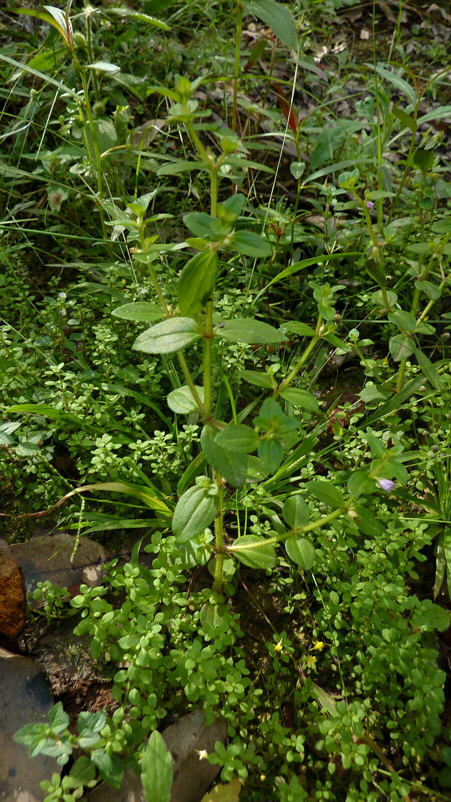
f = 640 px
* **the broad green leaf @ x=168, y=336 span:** 0.032 meters.
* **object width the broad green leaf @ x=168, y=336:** 0.016 meters.
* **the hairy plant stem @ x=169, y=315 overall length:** 0.108 meters.
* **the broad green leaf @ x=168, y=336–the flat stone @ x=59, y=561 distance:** 0.184 meters.
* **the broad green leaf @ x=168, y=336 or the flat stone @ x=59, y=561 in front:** The broad green leaf.
